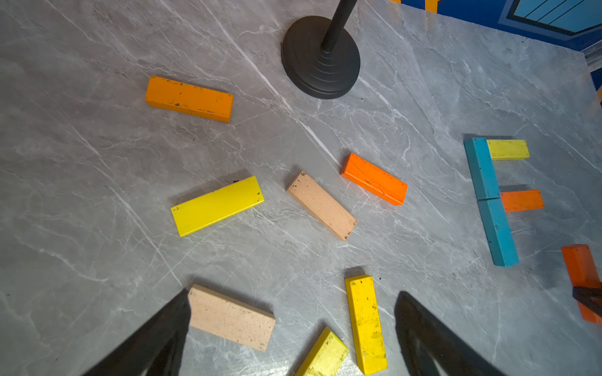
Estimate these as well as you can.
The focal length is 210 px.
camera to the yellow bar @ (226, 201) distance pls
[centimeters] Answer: That's 22 cm.
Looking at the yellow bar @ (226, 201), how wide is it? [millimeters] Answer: roughly 29 mm
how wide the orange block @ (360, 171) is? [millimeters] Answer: About 32 mm, judging by the image.
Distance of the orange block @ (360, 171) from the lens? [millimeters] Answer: 269 mm, roughly.
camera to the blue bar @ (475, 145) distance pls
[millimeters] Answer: 327 mm from the camera.
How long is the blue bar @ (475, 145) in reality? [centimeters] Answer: Around 9 cm long.
